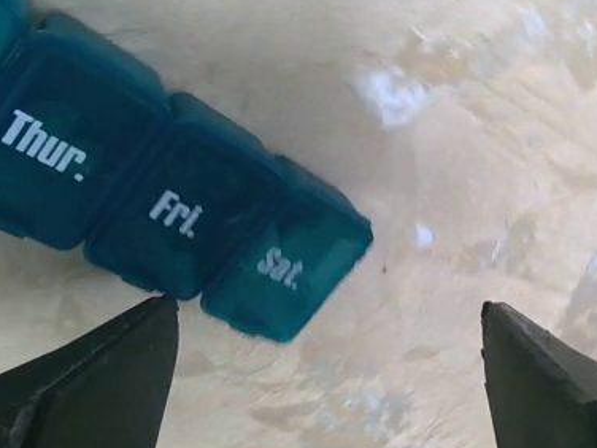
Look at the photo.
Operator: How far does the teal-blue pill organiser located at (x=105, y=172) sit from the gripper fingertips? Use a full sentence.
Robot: Measured from the fingertips, the teal-blue pill organiser located at (x=105, y=172) is 6.0 centimeters away.
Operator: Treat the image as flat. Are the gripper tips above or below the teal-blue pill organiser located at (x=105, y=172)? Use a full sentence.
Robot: The gripper tips appear below the teal-blue pill organiser located at (x=105, y=172) in the image.
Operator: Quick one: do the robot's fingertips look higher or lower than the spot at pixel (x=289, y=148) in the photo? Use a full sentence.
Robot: In the photo, the robot's fingertips appear lower than the spot at pixel (x=289, y=148).
